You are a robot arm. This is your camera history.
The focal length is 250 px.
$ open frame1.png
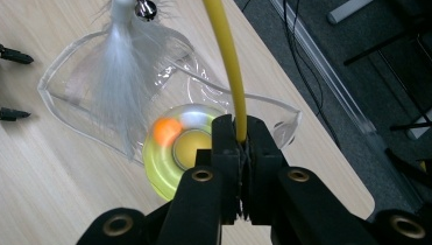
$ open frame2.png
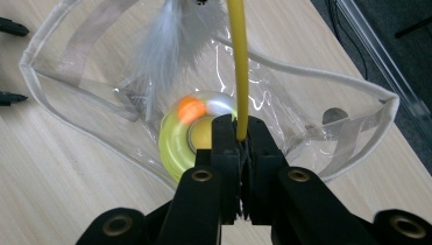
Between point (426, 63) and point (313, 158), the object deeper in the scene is point (426, 63).
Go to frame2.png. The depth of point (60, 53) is 36.6 centimetres.
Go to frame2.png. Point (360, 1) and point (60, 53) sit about 123.0 centimetres from each other.
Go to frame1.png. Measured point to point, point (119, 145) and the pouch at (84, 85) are 12.4 centimetres apart.
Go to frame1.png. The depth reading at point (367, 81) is 133.4 centimetres.
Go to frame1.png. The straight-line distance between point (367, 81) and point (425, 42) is 38.8 centimetres.
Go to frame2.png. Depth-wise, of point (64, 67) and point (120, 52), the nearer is point (64, 67).
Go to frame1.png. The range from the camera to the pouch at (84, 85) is 37.8 centimetres.
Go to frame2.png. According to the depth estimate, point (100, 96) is 36.7 centimetres from the camera.
